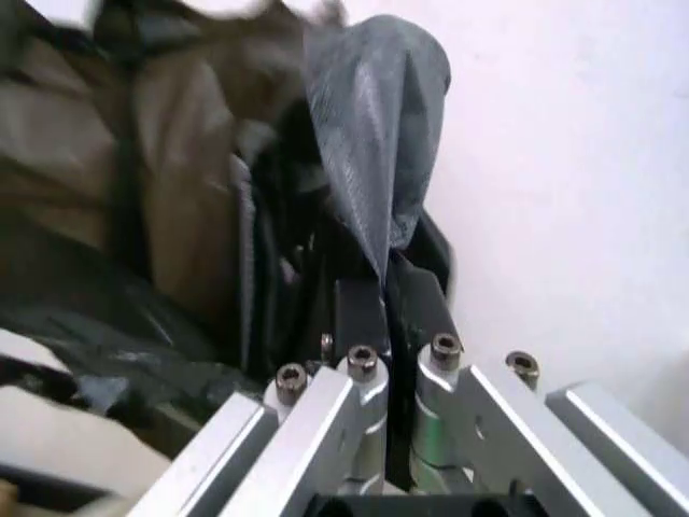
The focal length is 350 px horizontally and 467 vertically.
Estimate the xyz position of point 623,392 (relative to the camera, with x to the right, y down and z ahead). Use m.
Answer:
(0.377, 0.130, 0.459)

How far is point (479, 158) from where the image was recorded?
1.428 ft

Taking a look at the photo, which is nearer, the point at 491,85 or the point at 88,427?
the point at 491,85

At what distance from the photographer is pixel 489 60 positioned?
0.417 metres

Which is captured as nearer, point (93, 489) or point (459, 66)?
point (459, 66)

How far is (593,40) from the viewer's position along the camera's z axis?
40.2cm

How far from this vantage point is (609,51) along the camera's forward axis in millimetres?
401

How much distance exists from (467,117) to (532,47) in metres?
0.093

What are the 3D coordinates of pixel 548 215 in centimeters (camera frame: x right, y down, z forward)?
(26.2, -4.3, 43.6)

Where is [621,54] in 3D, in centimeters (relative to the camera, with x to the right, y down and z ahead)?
(32.7, -18.1, 40.1)

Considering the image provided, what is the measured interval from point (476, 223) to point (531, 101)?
12.5 centimetres

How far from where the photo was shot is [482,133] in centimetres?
43.0

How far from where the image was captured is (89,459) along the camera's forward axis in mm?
568

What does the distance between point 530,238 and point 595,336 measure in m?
0.133

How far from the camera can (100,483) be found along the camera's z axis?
0.573m

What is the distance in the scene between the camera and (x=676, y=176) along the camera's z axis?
41.3cm

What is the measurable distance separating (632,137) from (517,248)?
0.527 ft

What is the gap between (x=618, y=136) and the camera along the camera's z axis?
1.357ft

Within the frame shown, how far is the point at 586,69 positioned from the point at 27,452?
3.031 ft

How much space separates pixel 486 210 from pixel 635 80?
19.8cm
